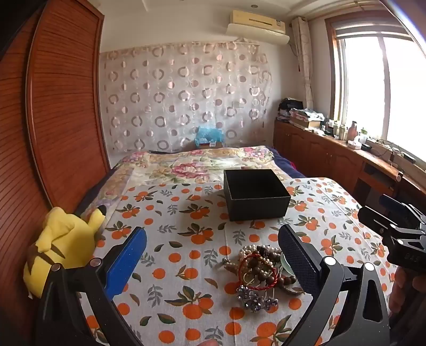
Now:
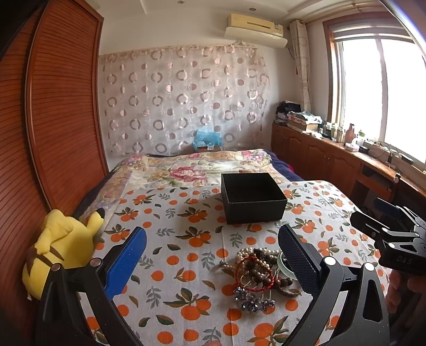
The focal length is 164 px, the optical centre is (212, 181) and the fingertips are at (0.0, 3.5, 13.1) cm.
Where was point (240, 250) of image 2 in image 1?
[243, 247]
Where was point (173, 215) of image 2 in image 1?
[175, 211]
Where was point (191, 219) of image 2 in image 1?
[193, 216]
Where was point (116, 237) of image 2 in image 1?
[117, 234]
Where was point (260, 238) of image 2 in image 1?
[264, 235]
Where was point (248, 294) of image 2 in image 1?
[251, 292]
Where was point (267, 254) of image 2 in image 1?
[271, 252]
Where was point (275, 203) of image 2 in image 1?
[278, 200]
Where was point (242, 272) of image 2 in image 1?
[245, 270]
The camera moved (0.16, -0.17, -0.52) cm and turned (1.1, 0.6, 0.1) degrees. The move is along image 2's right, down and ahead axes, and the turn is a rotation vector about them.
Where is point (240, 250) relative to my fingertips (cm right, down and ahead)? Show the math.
In image 1: (243, 247)
Lens distortion: small
Without the rotation = (243, 247) rotated by (-1.1, -0.6, -0.1) degrees = (242, 251)
Disparity in x = 242 - 240 = 2 px, too small to triangulate
Depth by eye: about 26.2 cm
Right of the camera: about 4.8 cm
Down from the camera: about 11.9 cm
From the fingertips = (right, down, depth) - fingertips = (4.8, 11.9, 26.2) - (0.0, 3.5, 13.1) = (4.8, 8.4, 13.1) cm
Would the fingertips close on that exact spot? no
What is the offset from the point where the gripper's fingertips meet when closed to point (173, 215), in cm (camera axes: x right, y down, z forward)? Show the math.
In image 1: (175, 211)
Lens distortion: small
Without the rotation = (175, 211) rotated by (-1.1, -0.6, -0.1) degrees = (173, 214)
Disparity in y = 214 - 215 = -1 px, too small to triangulate
Depth by eye: about 36.0 cm
Right of the camera: about -9.0 cm
Down from the camera: about 7.7 cm
From the fingertips = (right, down, depth) - fingertips = (-9.0, 7.7, 36.0) - (0.0, 3.5, 13.1) = (-9.0, 4.2, 22.9) cm
Would the fingertips close on that exact spot? no
